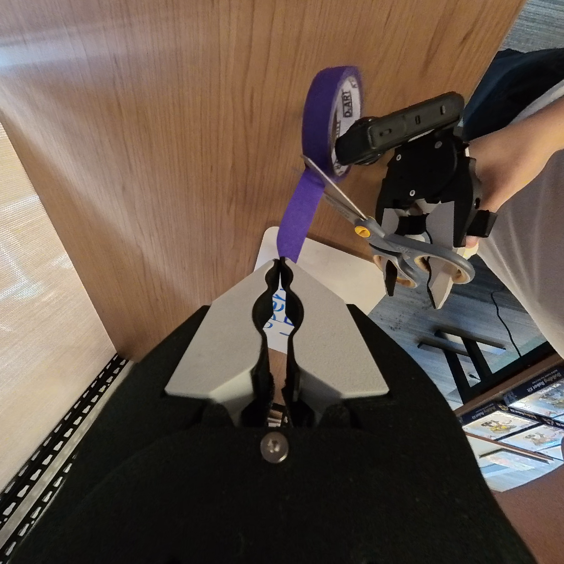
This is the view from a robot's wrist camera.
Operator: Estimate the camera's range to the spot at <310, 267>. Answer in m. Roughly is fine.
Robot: 0.41 m
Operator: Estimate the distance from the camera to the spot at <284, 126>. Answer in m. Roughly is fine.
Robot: 0.29 m
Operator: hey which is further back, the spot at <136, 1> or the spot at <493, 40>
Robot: the spot at <136, 1>
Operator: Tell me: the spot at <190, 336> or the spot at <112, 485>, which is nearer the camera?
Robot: the spot at <112, 485>
